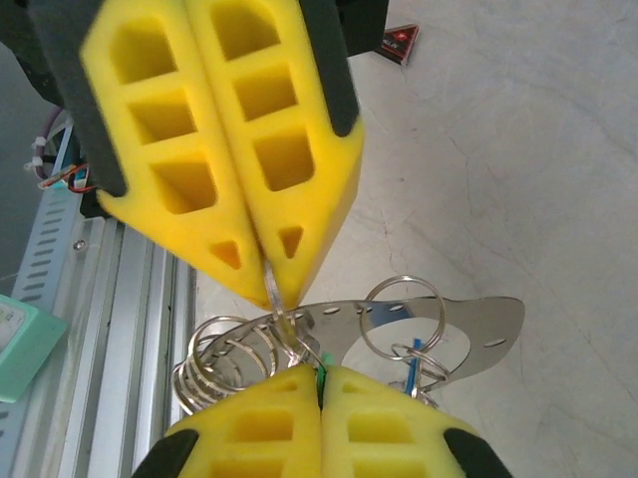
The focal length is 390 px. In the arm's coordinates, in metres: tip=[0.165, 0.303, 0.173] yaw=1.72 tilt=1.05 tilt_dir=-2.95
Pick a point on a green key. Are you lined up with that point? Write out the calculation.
Green key: at (319, 376)
Spot straight below the gripper: (343, 453)
Gap right in the image ≈ 0.001 m
Gap up in the image ≈ 0.000 m
Image right, in the arm's axes = (cos(yaw), sin(yaw)) = (cos(1.72), sin(1.72)) = (-0.149, 0.989)
Image up, in the arm's axes = (-sin(yaw), cos(yaw)) = (-0.989, -0.149)
Move = gap right · image right + gap up · image up = 0.001 · (-0.149, 0.989) + 0.000 · (-0.989, -0.149) = (0.000, 0.001) m
Target = tip + move = (0.165, 0.303) + (0.000, 0.001) = (0.165, 0.304) m
Length of the move = √(0.000² + 0.001²) = 0.001 m
Lined up (within 0.02 m)? 0.001 < 0.02, so yes
